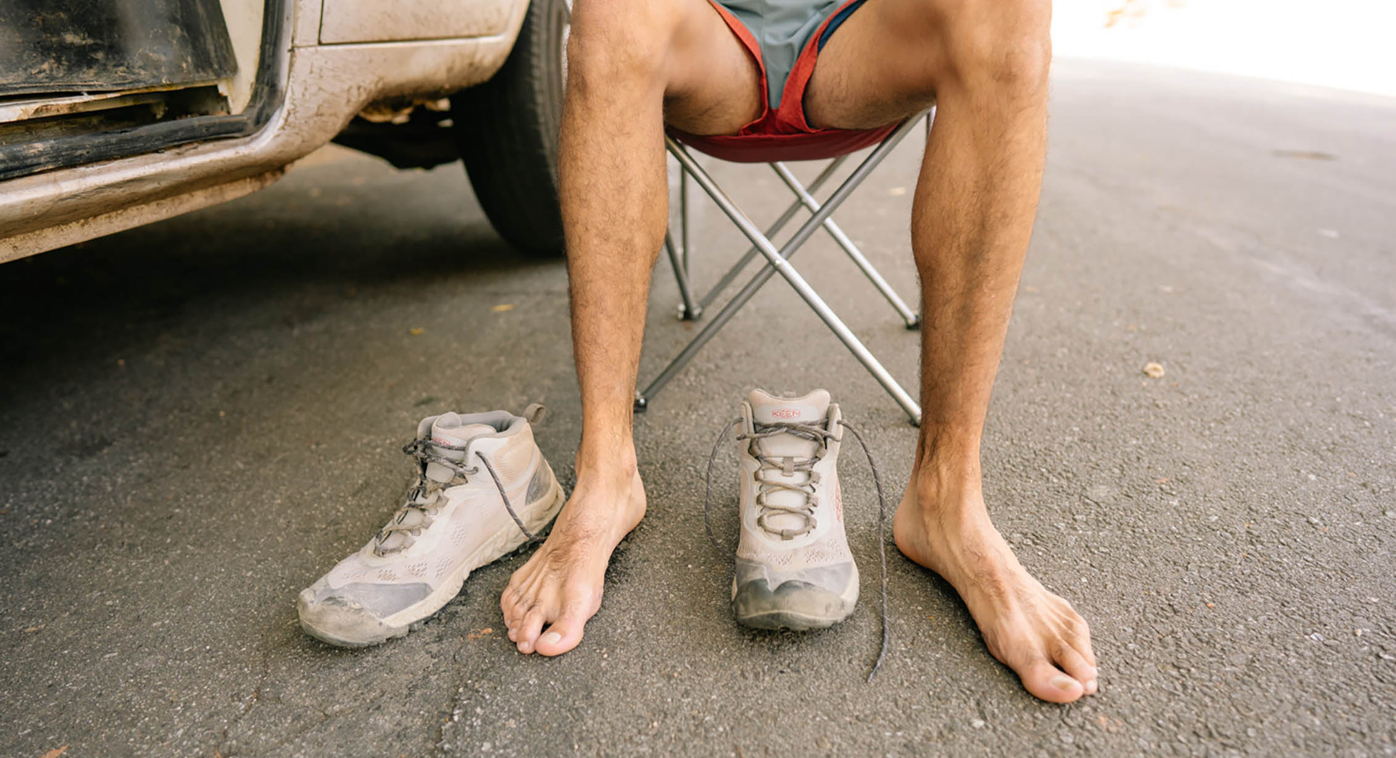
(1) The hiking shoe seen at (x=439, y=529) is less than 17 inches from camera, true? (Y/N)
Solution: N
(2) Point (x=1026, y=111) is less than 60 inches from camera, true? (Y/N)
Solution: Y
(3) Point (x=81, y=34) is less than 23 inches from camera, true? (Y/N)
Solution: N
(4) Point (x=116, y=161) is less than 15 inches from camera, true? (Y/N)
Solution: N
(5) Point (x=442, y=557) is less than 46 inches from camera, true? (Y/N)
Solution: Y
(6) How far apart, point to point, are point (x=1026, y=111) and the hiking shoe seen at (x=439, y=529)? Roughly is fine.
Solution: 25 inches
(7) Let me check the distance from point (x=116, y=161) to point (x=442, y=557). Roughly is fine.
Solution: 19 inches
